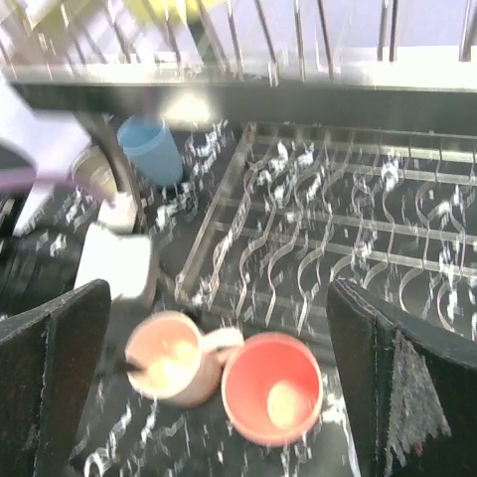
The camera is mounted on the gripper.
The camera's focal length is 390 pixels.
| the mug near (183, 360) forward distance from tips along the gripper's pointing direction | 12 cm |
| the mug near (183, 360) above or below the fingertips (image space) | below |
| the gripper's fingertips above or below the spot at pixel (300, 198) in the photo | below |
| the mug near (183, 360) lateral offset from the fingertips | left by 6 cm |
